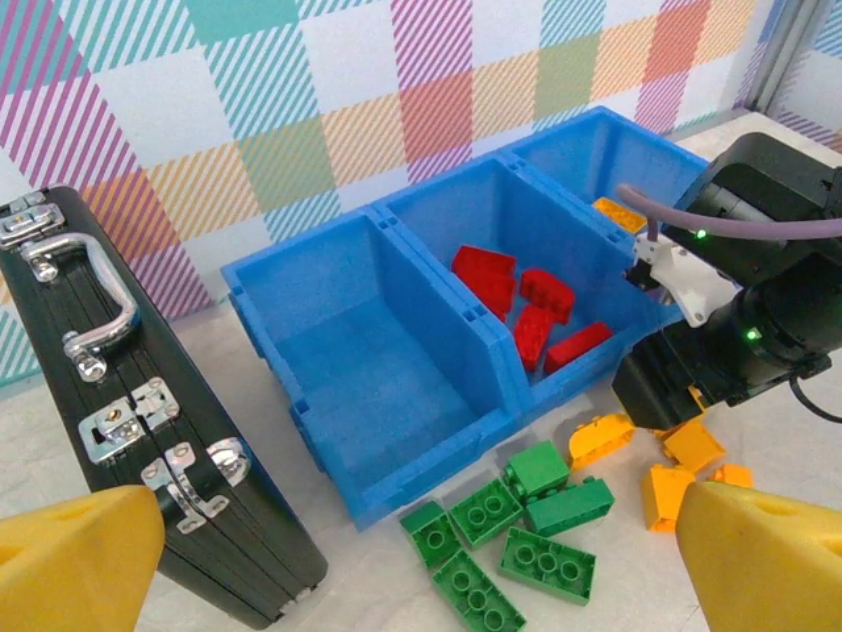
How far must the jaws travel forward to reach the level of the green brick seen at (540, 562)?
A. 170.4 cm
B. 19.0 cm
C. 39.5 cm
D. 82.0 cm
B. 19.0 cm
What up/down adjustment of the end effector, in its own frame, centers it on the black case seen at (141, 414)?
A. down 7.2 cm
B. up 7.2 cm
A. down 7.2 cm
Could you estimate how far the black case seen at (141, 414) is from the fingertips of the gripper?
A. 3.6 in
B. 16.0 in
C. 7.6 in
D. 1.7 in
C. 7.6 in
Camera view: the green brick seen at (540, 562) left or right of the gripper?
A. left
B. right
B. right
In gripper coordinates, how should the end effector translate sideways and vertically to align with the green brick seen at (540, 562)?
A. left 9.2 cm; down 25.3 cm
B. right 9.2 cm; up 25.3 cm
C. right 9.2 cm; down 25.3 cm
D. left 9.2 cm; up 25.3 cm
C. right 9.2 cm; down 25.3 cm
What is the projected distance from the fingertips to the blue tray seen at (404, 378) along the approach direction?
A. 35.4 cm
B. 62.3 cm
A. 35.4 cm
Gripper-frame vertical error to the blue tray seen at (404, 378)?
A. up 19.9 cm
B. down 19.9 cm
B. down 19.9 cm
